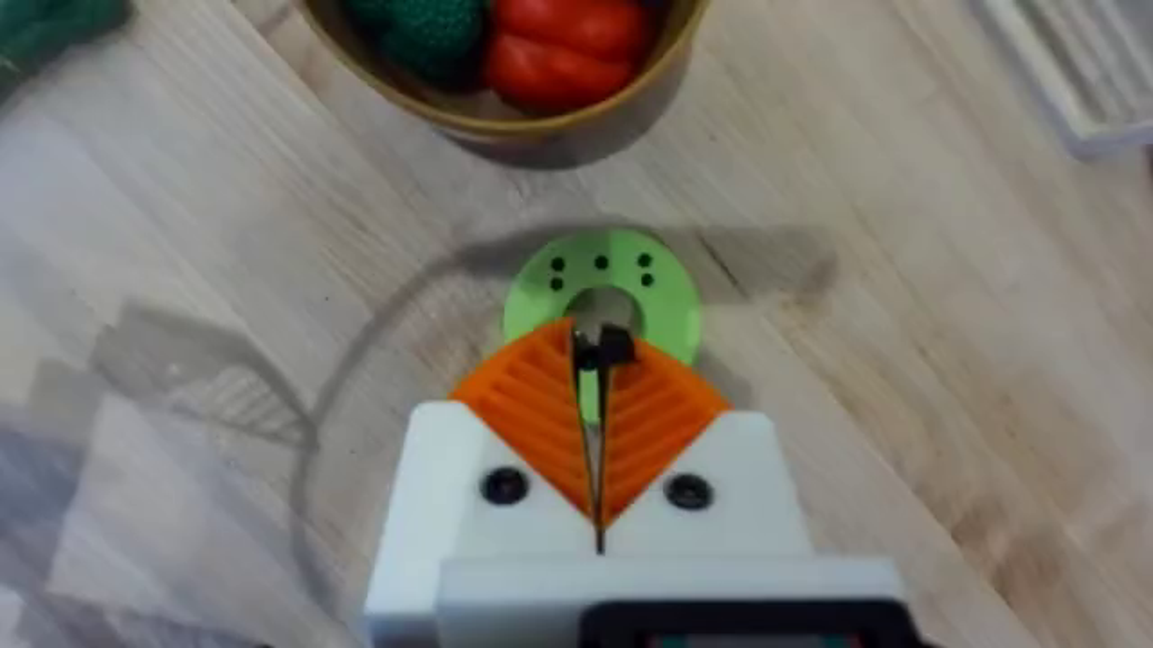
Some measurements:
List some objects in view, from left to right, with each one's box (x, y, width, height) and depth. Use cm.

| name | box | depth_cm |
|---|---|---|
| brown bowl | [301, 0, 407, 140] | 29.0 |
| red bell pepper | [485, 0, 167, 112] | 24.0 |
| green ring | [503, 229, 198, 135] | 29.1 |
| white plastic tray | [975, 0, 178, 157] | 29.4 |

